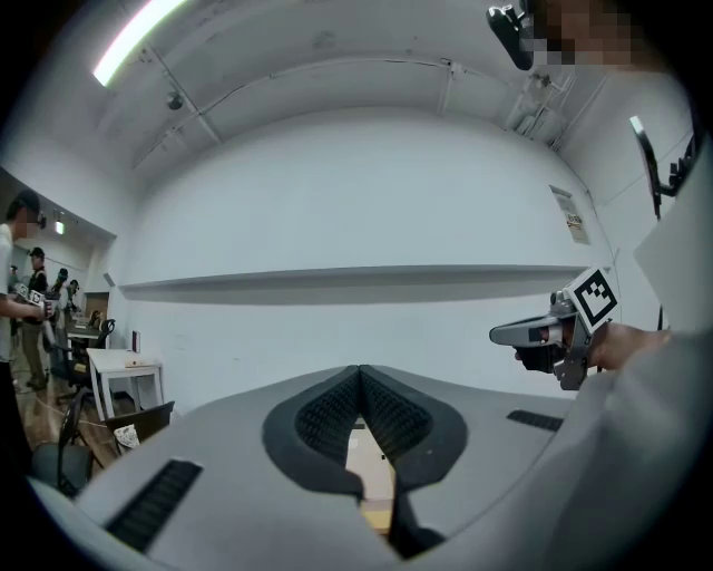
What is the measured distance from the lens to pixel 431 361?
2.653ft

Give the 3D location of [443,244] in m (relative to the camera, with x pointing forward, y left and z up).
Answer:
(0.770, -0.422, 0.201)

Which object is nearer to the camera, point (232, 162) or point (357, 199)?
point (357, 199)

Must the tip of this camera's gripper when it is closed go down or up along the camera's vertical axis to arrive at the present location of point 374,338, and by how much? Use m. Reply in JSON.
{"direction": "down", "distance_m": 0.224}

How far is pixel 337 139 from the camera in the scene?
0.979m

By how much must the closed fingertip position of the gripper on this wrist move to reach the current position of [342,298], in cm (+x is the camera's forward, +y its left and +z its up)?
(79.5, 9.4, -1.7)

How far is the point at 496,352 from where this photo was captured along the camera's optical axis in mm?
790

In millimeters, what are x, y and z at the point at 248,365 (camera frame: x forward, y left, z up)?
(851, 656, -479)

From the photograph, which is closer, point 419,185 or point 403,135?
point 419,185

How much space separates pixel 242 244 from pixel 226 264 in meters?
0.147

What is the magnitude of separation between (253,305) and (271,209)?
58.3 centimetres

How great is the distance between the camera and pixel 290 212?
0.855 m

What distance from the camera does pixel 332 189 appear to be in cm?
87.1

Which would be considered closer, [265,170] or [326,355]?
[326,355]

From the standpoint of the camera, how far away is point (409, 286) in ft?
2.949

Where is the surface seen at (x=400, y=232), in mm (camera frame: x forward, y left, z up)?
(792, -205, 259)

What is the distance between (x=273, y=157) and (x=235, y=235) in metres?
0.661

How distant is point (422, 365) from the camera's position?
0.808 m

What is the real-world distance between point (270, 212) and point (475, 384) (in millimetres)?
1532

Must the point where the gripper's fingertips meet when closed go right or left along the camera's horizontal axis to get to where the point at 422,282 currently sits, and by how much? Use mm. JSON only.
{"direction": "right", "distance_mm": 348}

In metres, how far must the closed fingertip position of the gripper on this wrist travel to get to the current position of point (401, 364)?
0.820

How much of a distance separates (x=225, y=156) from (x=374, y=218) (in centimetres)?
154.9

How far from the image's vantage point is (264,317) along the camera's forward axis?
90.7cm

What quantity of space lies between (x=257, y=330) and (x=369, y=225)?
2.829 ft

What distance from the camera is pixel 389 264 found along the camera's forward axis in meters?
0.760
